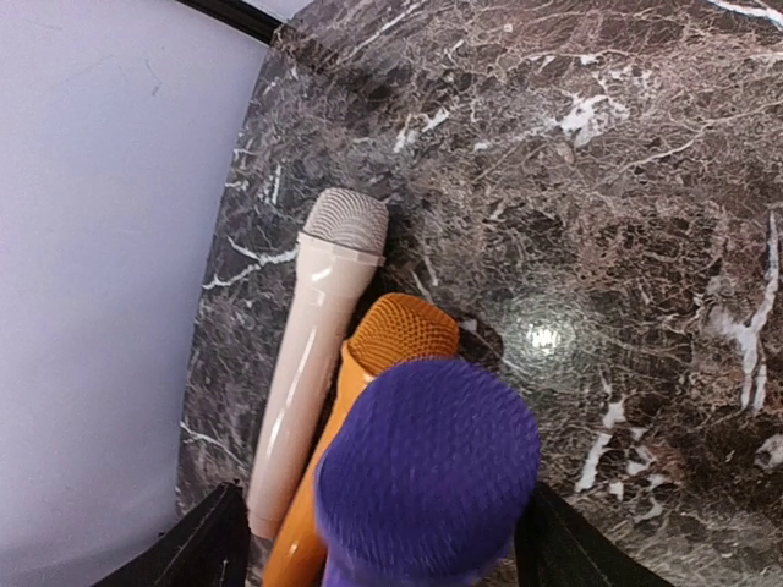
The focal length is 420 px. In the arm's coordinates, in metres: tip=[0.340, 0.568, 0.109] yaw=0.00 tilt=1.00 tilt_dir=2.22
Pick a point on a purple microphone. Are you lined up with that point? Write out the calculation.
Purple microphone: pixel (428, 471)
Where the gripper would land, going straight down: (535, 464)
Offset right in the image ≈ 0.016 m, after correcting for the viewing angle (in raw pixels, the point is left of the landing spot)
Offset up in the image ≈ 0.011 m
Image right, in the arm's axes = (cos(yaw), sin(yaw)) = (cos(0.00), sin(0.00)) = (1.000, 0.000)
Image up, in the arm's axes = (-sin(yaw), cos(yaw)) = (0.000, 1.000)
Move = offset right · image right + offset up · image up = 0.016 · (1.000, 0.000) + 0.011 · (0.000, 1.000) = (0.016, 0.011) m
New position = tip + move = (0.340, 0.568) + (0.016, 0.011) = (0.356, 0.579) m
Distance to move = √(0.016² + 0.011²) = 0.019 m
Lined up (within 0.02 m)? 0.019 < 0.02, so yes
